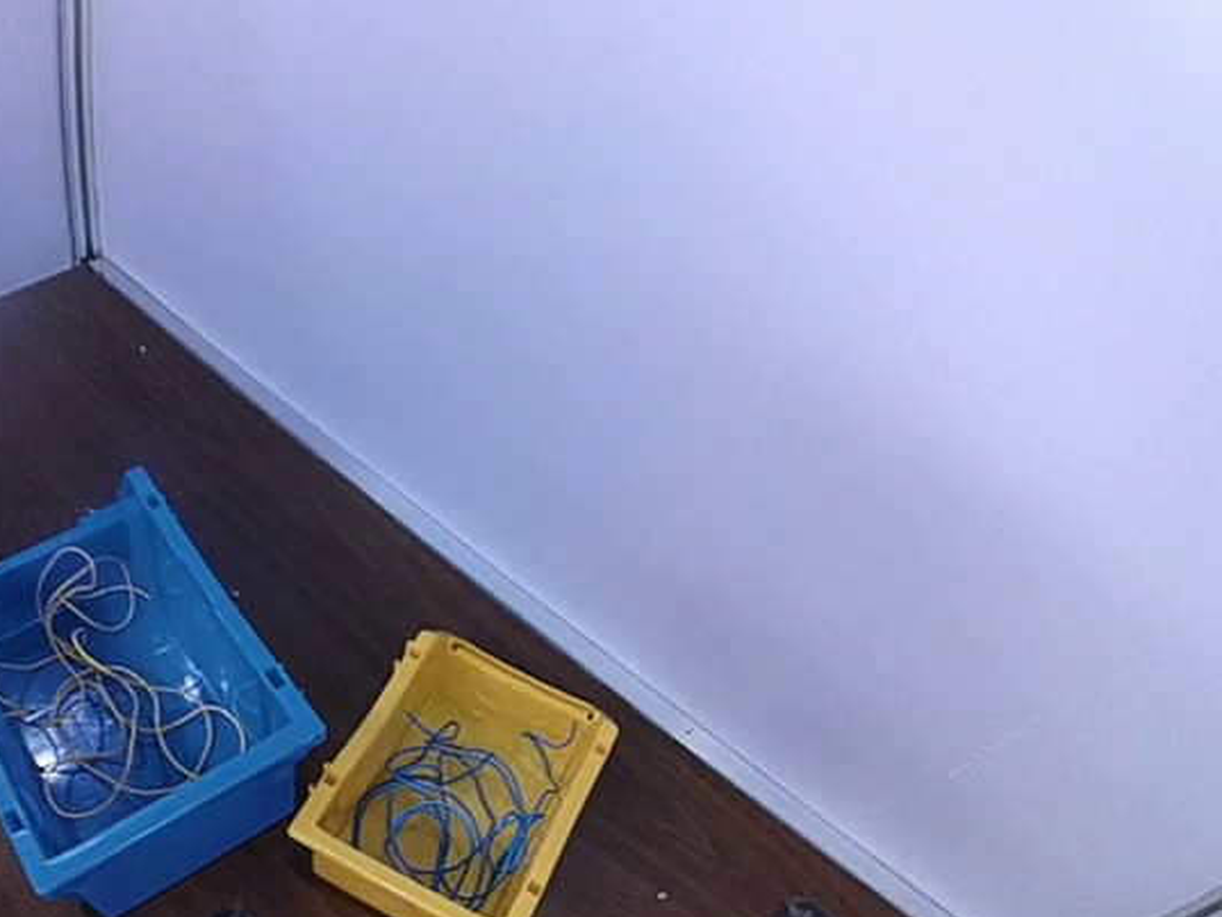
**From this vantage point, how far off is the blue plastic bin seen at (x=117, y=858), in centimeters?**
27.7 centimeters, roughly.

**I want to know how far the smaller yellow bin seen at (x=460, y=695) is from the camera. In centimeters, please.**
48.0 centimeters or so.

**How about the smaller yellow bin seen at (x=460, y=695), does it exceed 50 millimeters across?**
yes

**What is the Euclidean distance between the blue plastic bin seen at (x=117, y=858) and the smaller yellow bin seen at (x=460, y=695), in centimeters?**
My estimate is 24.7 centimeters.

